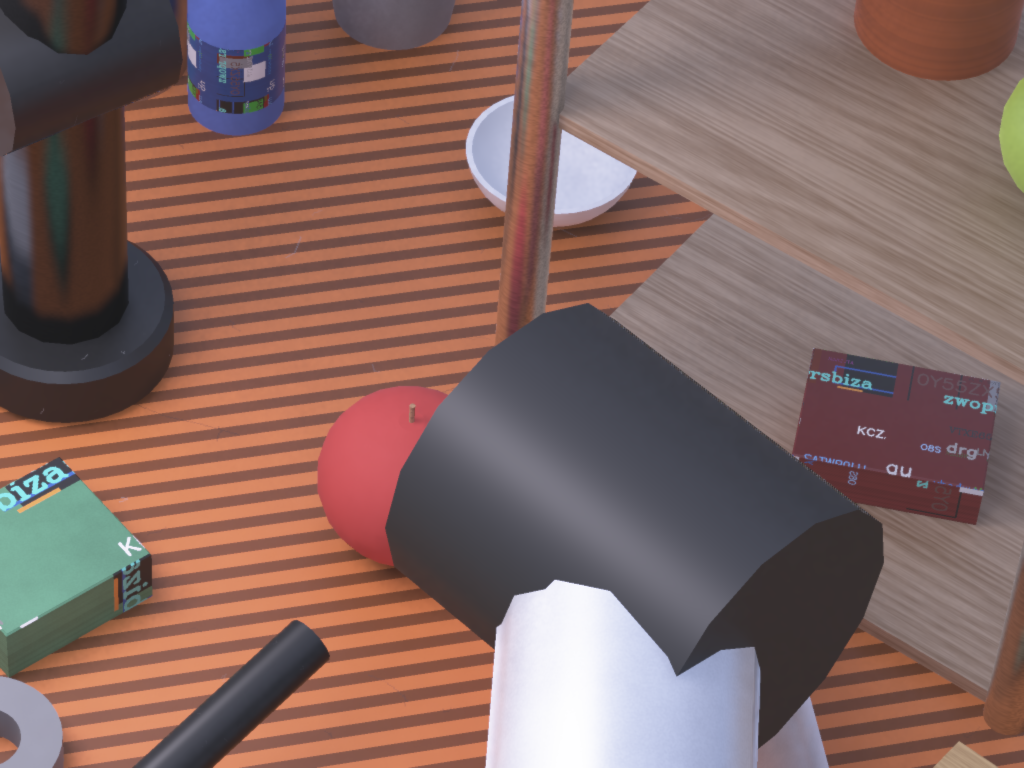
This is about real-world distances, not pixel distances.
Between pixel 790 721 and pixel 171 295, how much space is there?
0.658 meters

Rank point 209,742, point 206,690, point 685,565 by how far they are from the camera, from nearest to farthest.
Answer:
point 685,565
point 209,742
point 206,690

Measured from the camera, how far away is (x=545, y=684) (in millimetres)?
1147

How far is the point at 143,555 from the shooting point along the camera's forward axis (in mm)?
1770

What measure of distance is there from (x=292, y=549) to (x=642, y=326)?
0.213m

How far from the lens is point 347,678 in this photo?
176.9 centimetres

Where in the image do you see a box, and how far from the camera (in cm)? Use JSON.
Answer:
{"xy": [898, 434], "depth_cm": 183.8}

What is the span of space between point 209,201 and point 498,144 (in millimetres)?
146

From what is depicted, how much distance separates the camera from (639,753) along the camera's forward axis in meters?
1.128

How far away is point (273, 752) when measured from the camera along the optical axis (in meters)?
1.740

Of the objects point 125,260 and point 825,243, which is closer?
point 825,243

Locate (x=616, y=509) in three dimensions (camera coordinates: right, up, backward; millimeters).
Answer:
(30, -36, -1160)

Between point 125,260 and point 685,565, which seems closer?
point 685,565

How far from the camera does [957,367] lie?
1.903m

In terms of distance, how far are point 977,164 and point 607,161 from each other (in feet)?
1.016

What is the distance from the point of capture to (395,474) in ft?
5.773

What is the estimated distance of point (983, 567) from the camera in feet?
5.977

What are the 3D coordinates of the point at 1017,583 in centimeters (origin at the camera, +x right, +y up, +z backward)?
(21.5, -8.5, -170.2)
